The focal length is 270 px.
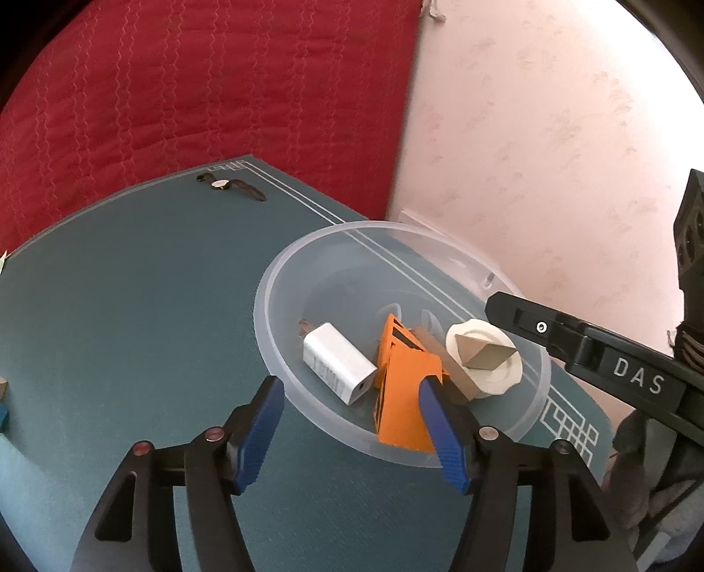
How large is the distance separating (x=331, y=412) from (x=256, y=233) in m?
0.23

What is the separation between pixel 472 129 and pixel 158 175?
79.2cm

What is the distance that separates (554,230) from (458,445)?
0.70 metres

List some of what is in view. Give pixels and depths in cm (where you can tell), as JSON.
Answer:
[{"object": "orange block", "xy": [402, 396], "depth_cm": 11.9}, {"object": "white charger", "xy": [336, 362], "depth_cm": 14.8}, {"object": "white disc", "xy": [504, 380], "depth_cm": 16.2}, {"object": "clear plastic bowl", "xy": [281, 282]}, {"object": "wristwatch", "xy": [219, 184], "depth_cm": 36.4}]

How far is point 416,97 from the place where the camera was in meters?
0.66

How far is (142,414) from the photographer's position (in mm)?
125

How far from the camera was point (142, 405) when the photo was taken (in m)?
0.13

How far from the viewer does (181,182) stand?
1.243 feet

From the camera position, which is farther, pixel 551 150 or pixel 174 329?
pixel 551 150

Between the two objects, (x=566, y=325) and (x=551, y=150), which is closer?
(x=566, y=325)

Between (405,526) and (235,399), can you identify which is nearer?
(405,526)

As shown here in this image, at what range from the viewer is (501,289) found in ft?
0.78

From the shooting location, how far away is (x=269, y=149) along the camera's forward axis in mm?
539

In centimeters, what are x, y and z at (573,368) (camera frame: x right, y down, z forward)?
(7.6, 2.0, 7.0)

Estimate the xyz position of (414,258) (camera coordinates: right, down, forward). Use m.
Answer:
(0.062, -0.054, 0.276)

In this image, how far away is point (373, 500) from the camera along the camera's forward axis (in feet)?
0.40

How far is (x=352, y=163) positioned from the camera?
2.341 feet

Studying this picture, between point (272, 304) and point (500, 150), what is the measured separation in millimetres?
723
